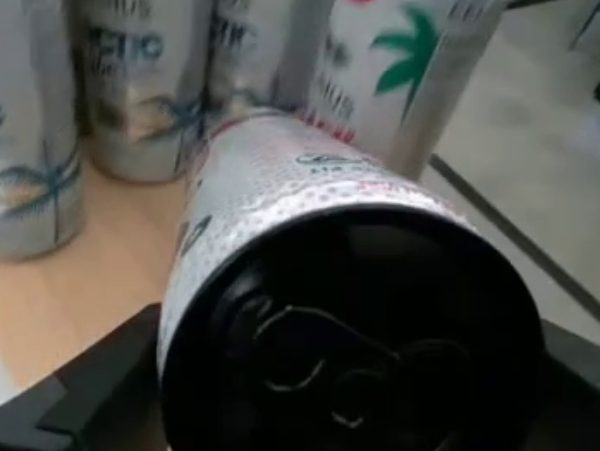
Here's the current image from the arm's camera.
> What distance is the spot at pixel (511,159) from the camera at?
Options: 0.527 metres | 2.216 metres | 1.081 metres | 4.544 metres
2.216 metres
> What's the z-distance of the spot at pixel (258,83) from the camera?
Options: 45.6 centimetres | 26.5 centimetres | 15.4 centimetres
26.5 centimetres
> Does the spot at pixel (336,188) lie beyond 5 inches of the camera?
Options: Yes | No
No
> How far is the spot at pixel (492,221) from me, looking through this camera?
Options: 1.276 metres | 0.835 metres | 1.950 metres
1.950 metres
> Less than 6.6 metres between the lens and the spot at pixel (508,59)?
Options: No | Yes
Yes
